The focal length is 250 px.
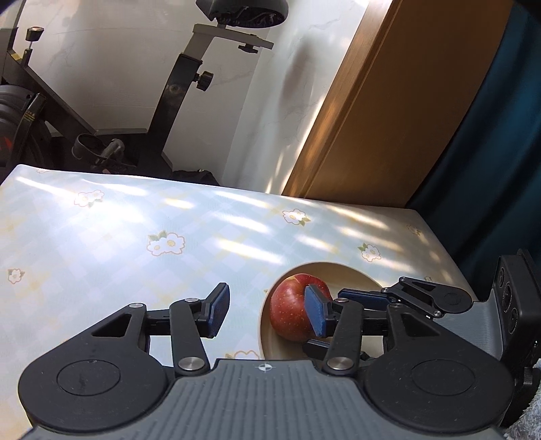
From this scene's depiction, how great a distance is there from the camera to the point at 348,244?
0.393m

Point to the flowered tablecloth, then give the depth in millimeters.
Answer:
[101,244], 249 millimeters

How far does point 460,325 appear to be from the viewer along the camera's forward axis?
15.5cm

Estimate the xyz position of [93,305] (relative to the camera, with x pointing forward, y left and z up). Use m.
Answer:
(0.199, 0.169, -0.075)

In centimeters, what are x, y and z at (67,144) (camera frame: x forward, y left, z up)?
(53.6, 57.4, 24.5)

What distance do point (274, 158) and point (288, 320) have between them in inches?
19.23

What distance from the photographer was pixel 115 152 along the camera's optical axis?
43.9 centimetres

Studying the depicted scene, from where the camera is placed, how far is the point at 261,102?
28.67 inches

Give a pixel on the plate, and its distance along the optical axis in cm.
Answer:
(352, 271), 31.0 cm

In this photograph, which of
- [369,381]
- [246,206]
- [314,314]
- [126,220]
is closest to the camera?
[369,381]

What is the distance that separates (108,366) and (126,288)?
7.90 inches

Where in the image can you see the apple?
(292, 313)

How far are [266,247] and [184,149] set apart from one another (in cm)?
79.4

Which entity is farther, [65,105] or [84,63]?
[84,63]

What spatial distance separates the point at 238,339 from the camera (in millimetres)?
231

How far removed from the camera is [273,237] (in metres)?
0.350

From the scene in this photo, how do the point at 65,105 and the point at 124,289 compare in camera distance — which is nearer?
the point at 124,289

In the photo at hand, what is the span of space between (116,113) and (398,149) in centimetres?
93.2

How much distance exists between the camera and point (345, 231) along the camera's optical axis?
1.361 ft

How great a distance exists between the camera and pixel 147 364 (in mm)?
57
